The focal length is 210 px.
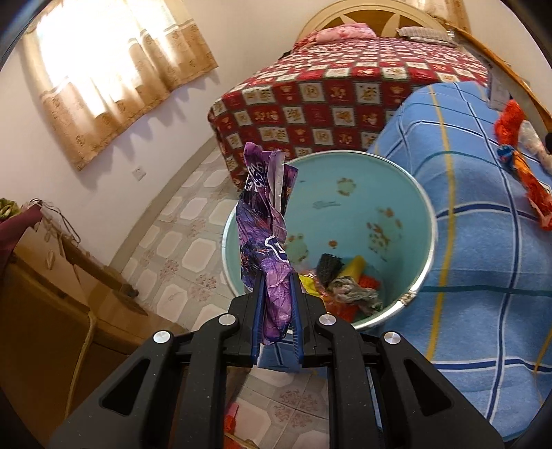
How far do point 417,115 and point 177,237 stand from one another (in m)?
1.31

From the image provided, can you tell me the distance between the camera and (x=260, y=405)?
21.19 inches

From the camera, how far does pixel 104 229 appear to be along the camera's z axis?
1.09 meters

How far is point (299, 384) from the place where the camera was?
56.0 centimetres

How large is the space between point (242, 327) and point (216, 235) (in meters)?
1.09

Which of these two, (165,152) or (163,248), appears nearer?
(163,248)

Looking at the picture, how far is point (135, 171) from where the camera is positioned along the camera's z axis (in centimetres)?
124.7

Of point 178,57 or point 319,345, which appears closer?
point 319,345

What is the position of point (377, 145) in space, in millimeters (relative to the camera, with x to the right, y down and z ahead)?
(194, -156, 353)

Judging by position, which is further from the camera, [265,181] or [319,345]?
[265,181]

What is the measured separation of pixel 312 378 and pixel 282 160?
0.69 m

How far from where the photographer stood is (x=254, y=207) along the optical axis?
0.15 metres

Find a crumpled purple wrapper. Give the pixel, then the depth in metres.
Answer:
[267, 221], 0.143 metres

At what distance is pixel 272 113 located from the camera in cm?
77.5

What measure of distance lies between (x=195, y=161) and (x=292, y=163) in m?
1.69

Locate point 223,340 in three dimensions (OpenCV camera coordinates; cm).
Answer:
(-1.9, 4.1, 6.7)

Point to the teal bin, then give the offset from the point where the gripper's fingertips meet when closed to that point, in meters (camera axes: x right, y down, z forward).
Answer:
[426,221], offset (0.137, -0.040, 0.029)

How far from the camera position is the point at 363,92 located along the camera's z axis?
55.1 centimetres

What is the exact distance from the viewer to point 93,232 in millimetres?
1019
